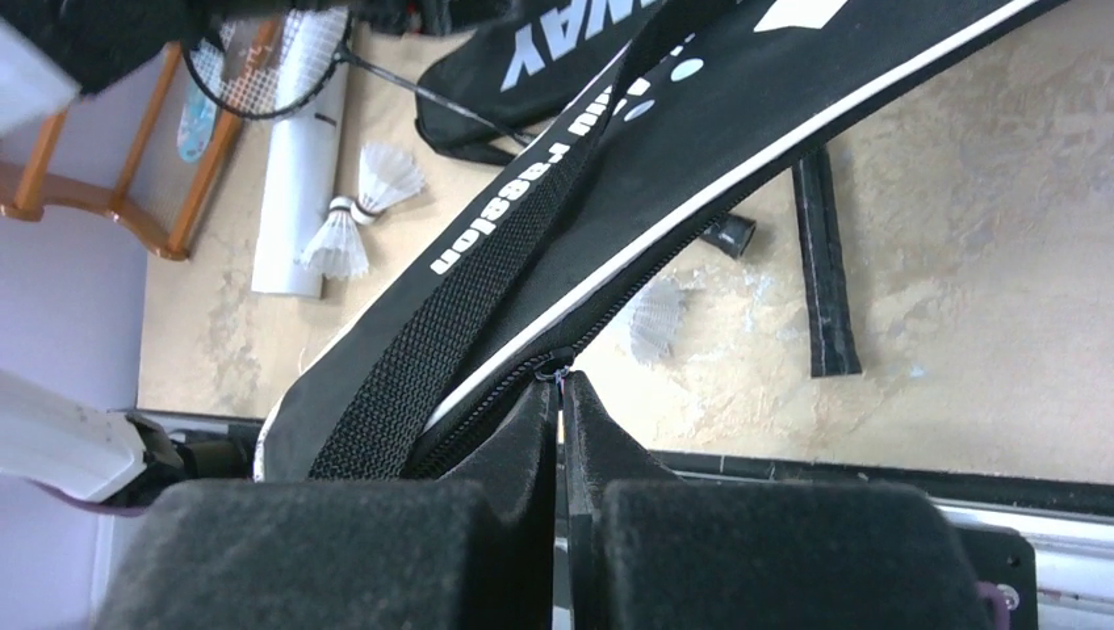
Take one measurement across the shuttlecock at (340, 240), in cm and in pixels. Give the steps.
Physical size ~ 5.0 cm
Endpoints: (320, 228), (365, 255)
Apparent size = sqrt((365 - 320)**2 + (255 - 228)**2) = 52 px
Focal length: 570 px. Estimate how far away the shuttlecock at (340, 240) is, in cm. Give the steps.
Depth = focal length * physical size / apparent size = 570 * 5.0 / 52 = 54.8 cm
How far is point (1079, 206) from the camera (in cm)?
32.8
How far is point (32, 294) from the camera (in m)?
0.699
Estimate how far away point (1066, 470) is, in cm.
32.2
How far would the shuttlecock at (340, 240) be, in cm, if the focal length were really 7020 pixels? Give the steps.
Depth = focal length * physical size / apparent size = 7020 * 5.0 / 52 = 675.0 cm
